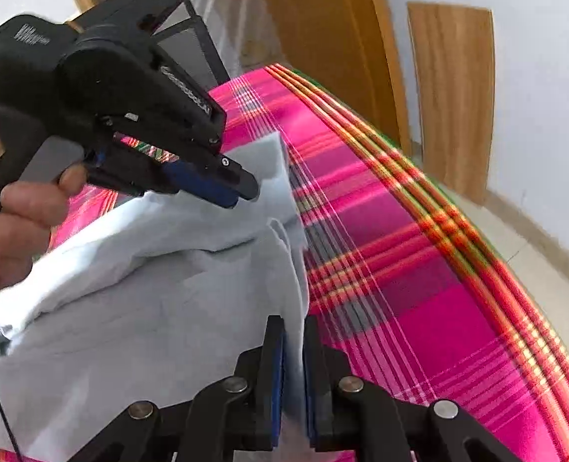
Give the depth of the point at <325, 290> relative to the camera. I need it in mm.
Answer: ~174 millimetres
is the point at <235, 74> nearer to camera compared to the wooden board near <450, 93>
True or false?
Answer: false
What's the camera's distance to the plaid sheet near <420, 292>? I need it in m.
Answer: ~0.153 metres
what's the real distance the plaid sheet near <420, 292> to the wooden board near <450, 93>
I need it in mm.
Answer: ~914 millimetres
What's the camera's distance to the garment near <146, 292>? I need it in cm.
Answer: ~21.4 centimetres
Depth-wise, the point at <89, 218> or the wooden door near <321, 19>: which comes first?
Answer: the point at <89, 218>
